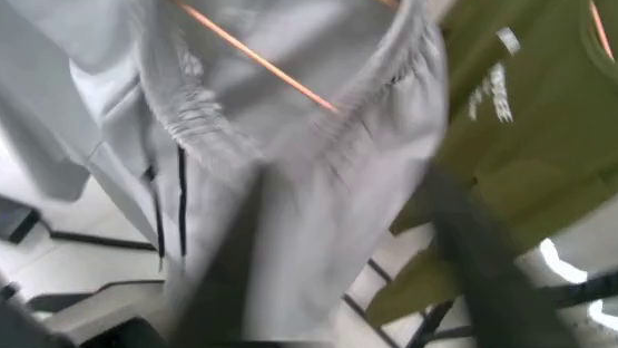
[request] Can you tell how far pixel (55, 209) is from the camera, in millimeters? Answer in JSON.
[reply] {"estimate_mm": 997}
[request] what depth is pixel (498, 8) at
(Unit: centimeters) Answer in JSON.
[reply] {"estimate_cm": 51.4}
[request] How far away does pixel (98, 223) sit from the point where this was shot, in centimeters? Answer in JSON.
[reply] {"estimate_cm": 100.1}
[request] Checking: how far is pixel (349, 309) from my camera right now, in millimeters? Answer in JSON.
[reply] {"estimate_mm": 1046}
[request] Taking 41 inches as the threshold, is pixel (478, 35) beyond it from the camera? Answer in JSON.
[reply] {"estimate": false}
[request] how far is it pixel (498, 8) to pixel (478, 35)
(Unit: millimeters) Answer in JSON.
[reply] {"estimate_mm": 47}
